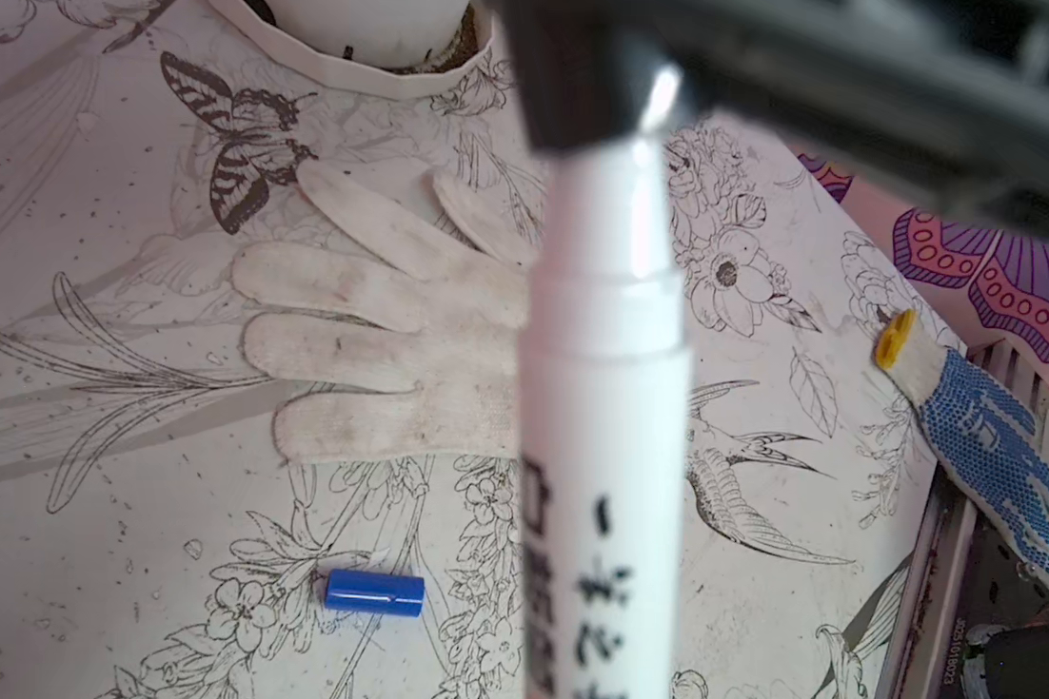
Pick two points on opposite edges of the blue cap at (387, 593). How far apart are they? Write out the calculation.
Real size ≈ 3.4 cm
Endpoints: (326, 588), (423, 597)
Size in the image = sqrt((423 - 326)^2 + (597 - 588)^2) = 97 px
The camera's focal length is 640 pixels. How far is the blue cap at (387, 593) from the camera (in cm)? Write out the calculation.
Depth = focal length * real size / size in the image = 640 * 3.4 / 97 = 22.4 cm
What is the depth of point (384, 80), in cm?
32.6
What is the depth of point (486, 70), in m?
0.385
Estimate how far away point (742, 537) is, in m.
0.340
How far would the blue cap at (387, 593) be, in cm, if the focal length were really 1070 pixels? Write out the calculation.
Depth = focal length * real size / size in the image = 1070 * 3.4 / 97 = 37.5 cm
